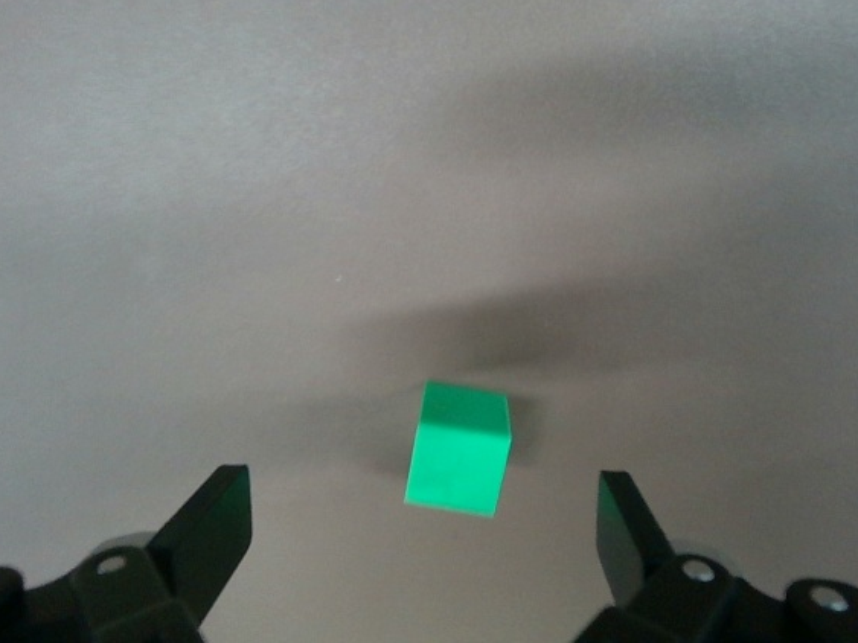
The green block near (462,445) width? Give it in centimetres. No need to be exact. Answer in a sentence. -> The green block near (462,445) has a width of 3 centimetres.
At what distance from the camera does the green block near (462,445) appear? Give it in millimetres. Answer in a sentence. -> From where the picture was taken, the green block near (462,445) is about 222 millimetres away.
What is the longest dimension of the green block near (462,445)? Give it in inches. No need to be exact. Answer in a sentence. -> Along its longest axis, the green block near (462,445) measures 2 inches.
